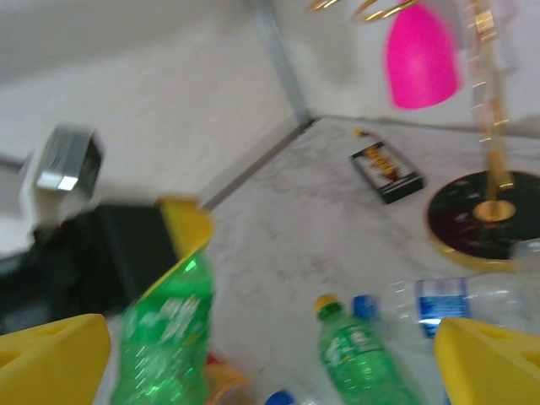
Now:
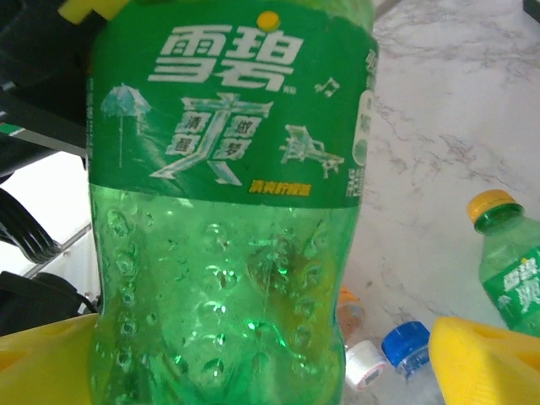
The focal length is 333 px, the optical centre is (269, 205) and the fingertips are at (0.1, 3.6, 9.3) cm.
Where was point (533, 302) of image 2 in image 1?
[337, 365]
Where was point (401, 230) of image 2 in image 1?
[282, 326]
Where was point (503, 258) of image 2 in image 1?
[328, 339]
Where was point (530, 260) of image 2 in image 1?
[335, 338]
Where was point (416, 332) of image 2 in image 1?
[279, 399]
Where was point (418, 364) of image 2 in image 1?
out of view
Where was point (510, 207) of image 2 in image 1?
[335, 305]
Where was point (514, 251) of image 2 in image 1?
[331, 333]
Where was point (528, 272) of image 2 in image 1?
[334, 347]
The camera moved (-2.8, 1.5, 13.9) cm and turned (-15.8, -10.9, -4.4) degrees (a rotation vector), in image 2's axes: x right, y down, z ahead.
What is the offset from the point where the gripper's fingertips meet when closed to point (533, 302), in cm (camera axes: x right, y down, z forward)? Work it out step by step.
Same point in image 1: (337, 365)
Lens distortion: small
Without the rotation = (337, 365) rotated by (15.8, 10.9, 4.4) degrees = (388, 275)
Shift in x = 388 - 533 = -145 px
Pixels from centre = 388 - 269 = 119 px
Depth = (focal length * move right - pixels from centre * move ahead) / shift = (333 * (-2.8) - 119 * 13.9) / (-145) = (-932.4 - 1654.1) / (-145) = -2586.5 / (-145) = 17.8 cm
Right of the camera ≈ 14.3 cm
Down from the camera ≈ 5.3 cm
Offset = (right, down, depth) - fingertips = (14.3, 5.3, 17.8) - (0.1, 3.6, 9.3) = (14.2, 1.7, 8.5) cm
Between the fingers? no
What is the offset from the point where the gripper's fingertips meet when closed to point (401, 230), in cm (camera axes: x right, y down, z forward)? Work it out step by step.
Same point in image 1: (282, 326)
Lens distortion: small
Without the rotation = (282, 326) rotated by (15.8, 10.9, 4.4) degrees = (339, 234)
Shift in x = 339 - 401 = -62 px
Pixels from centre = 339 - 269 = 70 px
Depth = (focal length * move right - pixels from centre * move ahead) / shift = (333 * (-2.8) - 70 * 13.9) / (-62) = (-932.4 - 973) / (-62) = -1905.4 / (-62) = 30.7 cm
Right of the camera = (x - centre x) * depth / focal length = (401 - 269) * 30.7 / 333 = 12.2 cm
Down from the camera = (y - centre y) * depth / focal length = (230 - 205) * 30.7 / 333 = 2.3 cm
Offset = (right, down, depth) - fingertips = (12.2, 2.3, 30.7) - (0.1, 3.6, 9.3) = (12.1, -1.3, 21.4) cm
Between the fingers? no
